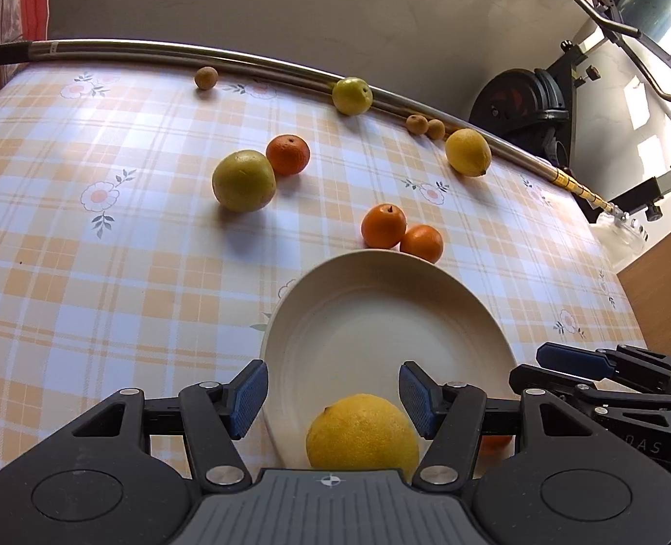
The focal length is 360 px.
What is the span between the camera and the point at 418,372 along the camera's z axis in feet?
0.415

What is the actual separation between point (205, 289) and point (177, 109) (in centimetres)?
20.6

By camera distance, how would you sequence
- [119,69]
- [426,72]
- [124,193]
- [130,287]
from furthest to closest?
1. [426,72]
2. [119,69]
3. [124,193]
4. [130,287]

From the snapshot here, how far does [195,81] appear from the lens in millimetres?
330

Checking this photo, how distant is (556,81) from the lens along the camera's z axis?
0.980 metres

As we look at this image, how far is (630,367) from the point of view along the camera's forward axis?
0.577ft

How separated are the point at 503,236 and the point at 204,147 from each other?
33.5 cm

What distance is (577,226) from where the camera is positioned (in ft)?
1.668

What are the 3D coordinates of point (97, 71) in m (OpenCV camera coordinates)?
(-0.272, -0.234, 0.303)

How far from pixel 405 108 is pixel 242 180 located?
0.996 feet

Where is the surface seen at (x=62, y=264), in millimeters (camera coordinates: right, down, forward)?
(-180, -7, 190)

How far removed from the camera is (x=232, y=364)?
0.205 metres

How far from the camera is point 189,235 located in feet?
0.790

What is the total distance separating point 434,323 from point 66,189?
30.9 cm

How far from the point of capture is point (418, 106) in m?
0.446

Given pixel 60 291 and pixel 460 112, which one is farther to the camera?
pixel 460 112

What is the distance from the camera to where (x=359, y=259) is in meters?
0.252

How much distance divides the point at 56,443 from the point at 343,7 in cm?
145.9

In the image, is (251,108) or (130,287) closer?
(130,287)

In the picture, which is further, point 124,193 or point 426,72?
point 426,72

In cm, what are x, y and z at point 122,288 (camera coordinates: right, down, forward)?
(-13.5, 0.9, 20.1)

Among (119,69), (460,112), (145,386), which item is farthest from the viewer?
(460,112)

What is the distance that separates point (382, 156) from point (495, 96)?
120.7 centimetres
